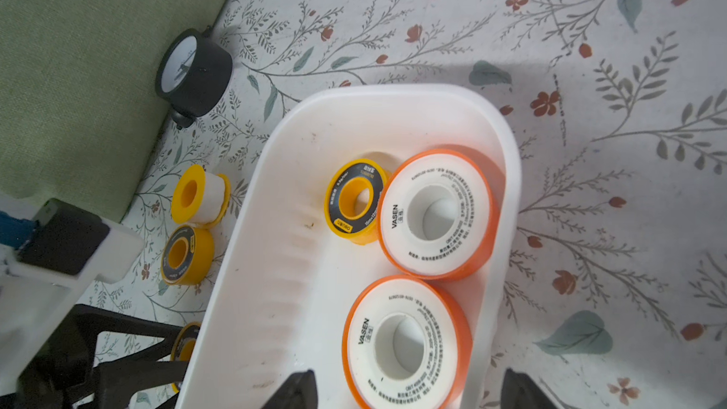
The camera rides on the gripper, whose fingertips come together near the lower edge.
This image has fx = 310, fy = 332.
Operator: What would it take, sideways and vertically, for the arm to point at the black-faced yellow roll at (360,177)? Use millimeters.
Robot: left by 34, up by 12
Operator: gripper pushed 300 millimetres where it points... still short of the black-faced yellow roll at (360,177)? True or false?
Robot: False
